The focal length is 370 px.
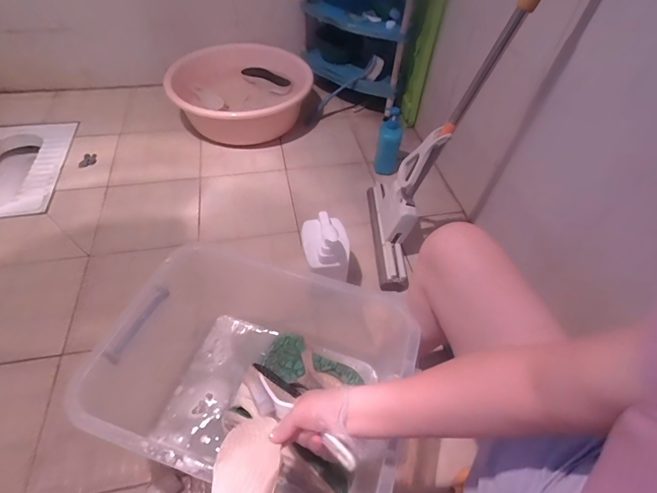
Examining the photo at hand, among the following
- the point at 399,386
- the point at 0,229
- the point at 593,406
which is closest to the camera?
the point at 593,406

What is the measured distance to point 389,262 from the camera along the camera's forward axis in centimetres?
100.9

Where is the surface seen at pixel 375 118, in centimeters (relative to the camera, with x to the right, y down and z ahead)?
(20.6, -55.8, 160.0)

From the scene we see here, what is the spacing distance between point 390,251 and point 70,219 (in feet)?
3.185

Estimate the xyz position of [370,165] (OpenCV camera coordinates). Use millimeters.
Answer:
(149, -288, 1306)

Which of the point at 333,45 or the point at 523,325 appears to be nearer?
the point at 523,325

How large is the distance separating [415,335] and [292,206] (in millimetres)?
741

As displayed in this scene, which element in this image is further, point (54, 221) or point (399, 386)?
point (54, 221)

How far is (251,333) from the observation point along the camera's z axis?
841 mm

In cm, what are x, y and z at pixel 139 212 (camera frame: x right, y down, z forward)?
(-56.5, -10.0, 110.0)

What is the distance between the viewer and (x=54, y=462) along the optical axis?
72.9 centimetres

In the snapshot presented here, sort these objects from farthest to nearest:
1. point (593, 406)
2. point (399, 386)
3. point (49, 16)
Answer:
point (49, 16), point (399, 386), point (593, 406)

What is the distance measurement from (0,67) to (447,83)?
1.732 meters

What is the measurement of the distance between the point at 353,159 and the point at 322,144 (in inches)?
5.13

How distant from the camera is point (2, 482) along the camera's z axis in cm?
70.4

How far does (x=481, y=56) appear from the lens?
3.394ft

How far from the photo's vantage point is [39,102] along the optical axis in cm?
147.4

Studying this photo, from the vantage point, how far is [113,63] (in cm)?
159.6

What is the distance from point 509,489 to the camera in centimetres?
42.7

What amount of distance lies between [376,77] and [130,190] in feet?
3.168

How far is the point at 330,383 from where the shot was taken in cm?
72.4

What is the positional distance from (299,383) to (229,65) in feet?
4.320

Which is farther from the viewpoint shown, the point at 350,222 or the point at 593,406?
the point at 350,222
